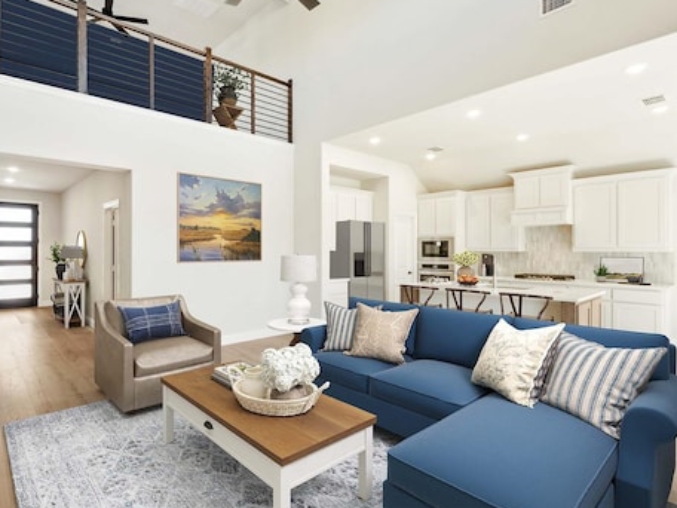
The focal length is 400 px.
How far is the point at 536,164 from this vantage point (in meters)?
6.31

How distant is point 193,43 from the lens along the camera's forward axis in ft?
25.0

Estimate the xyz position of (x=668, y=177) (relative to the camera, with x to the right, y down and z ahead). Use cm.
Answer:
(421, -98, 534)

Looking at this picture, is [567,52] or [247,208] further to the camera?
[247,208]

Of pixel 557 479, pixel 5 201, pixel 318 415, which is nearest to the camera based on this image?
pixel 557 479

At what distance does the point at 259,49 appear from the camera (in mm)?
6907

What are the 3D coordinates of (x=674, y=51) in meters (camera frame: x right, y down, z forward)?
(2.56, -1.55, 3.18)

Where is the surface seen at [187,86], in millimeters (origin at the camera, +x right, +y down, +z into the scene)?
(-2411, -2661, 6262)

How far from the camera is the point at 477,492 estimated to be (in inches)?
58.4

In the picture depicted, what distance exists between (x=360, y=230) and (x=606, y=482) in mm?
5178

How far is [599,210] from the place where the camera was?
589 centimetres

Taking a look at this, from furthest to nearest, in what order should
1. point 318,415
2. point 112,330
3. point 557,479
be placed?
point 112,330
point 318,415
point 557,479

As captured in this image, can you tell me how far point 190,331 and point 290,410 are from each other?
2.10 meters

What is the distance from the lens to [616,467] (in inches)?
70.1

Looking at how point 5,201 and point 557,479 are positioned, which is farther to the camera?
point 5,201

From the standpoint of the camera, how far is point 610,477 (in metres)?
1.74

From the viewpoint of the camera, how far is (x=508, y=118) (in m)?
4.69

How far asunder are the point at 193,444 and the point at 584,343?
2434 millimetres

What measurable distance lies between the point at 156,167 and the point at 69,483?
348 centimetres

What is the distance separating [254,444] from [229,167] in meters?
4.24

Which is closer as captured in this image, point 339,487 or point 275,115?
point 339,487

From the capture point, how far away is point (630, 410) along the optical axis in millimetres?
1783

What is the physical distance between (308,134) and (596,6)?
3.60 meters
